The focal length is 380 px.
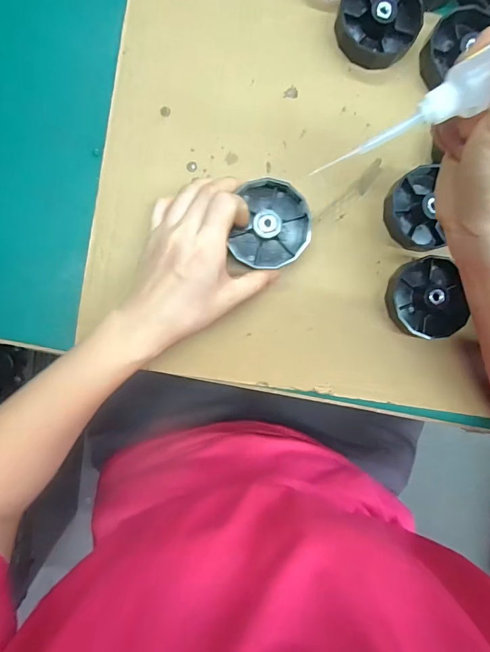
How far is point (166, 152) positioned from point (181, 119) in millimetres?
30

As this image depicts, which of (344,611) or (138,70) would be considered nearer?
(344,611)

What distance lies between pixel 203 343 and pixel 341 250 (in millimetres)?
141

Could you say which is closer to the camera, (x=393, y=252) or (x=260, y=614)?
(x=260, y=614)

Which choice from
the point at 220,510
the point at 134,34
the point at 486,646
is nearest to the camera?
the point at 486,646

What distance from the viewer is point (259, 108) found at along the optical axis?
1.042ft

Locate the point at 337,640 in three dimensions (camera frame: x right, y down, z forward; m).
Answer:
(0.044, 0.149, 0.185)

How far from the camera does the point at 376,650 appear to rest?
18.4 centimetres

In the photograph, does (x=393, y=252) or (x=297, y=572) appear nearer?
(x=297, y=572)

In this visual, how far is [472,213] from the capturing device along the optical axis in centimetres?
21.4

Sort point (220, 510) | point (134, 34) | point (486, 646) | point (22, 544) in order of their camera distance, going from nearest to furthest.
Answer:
point (486, 646), point (220, 510), point (134, 34), point (22, 544)

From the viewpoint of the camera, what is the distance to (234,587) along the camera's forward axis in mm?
211

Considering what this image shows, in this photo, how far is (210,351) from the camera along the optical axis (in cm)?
32.3

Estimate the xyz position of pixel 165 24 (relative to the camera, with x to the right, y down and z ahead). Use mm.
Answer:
(-64, -245, 308)

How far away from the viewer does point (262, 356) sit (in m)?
0.329

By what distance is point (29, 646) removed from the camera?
22.0 cm

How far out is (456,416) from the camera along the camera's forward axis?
34.2 centimetres

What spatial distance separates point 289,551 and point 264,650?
5.7 centimetres

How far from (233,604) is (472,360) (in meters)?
0.269

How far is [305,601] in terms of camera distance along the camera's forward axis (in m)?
0.202

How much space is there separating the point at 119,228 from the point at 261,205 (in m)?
0.118

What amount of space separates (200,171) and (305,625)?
1.017 ft

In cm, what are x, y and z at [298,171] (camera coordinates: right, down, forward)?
(4.6, -13.2, 32.2)
